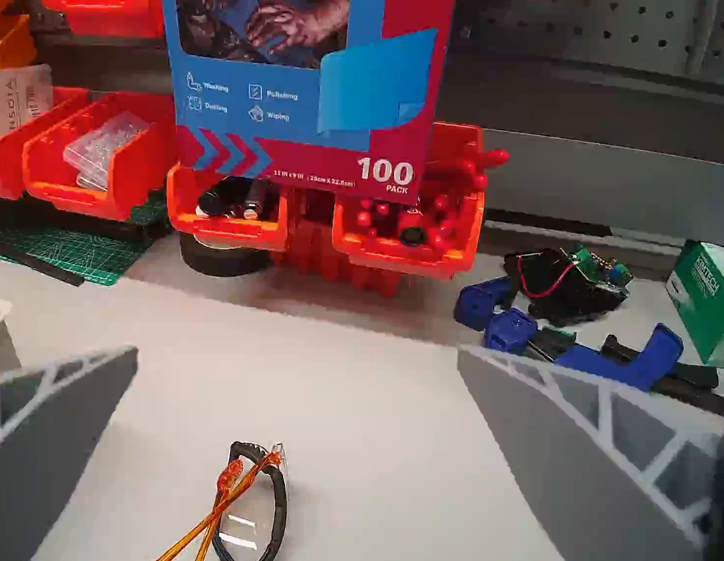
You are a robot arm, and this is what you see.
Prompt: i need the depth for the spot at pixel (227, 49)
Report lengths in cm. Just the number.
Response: 27.9

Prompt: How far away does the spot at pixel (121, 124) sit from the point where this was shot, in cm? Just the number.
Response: 46.6

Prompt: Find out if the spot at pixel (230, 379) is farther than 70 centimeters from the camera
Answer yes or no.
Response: No.

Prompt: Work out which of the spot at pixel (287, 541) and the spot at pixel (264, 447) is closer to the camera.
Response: spot at pixel (287, 541)

